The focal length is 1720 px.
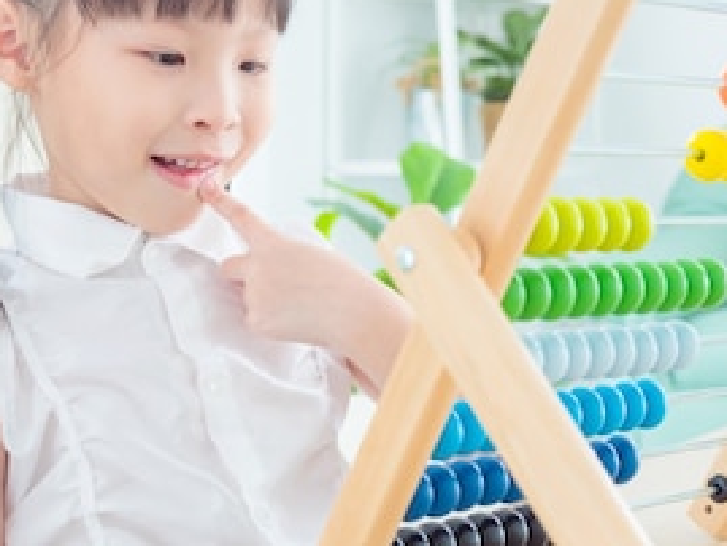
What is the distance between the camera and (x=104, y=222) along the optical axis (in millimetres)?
1163

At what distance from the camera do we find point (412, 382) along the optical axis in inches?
31.2

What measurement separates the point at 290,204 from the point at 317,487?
3.62 m

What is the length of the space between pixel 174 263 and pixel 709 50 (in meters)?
4.28

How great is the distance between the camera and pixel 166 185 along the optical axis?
1134 millimetres

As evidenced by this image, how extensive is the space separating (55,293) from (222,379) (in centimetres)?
12

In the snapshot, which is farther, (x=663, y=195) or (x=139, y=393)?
(x=663, y=195)

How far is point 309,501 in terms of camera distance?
116 cm

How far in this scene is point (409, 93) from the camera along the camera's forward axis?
5052 mm

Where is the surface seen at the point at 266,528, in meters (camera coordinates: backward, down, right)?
(-1.11, 0.16, -0.06)

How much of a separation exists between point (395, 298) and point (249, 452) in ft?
0.47

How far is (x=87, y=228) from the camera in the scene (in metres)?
1.16

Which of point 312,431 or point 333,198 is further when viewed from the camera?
point 333,198

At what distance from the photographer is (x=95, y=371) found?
1121 millimetres

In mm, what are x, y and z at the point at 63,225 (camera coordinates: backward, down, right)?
(-1166, -32, -199)

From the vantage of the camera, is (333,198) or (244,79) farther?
(333,198)

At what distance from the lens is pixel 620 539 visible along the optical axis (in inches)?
27.5

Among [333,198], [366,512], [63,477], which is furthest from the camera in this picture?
[333,198]

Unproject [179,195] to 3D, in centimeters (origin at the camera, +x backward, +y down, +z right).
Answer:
(-114, -5, -12)

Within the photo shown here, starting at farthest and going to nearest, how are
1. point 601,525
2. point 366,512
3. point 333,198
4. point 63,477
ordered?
point 333,198 → point 63,477 → point 366,512 → point 601,525

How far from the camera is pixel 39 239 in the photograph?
117cm

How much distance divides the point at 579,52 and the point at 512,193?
0.07 m

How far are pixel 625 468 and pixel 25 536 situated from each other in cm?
37
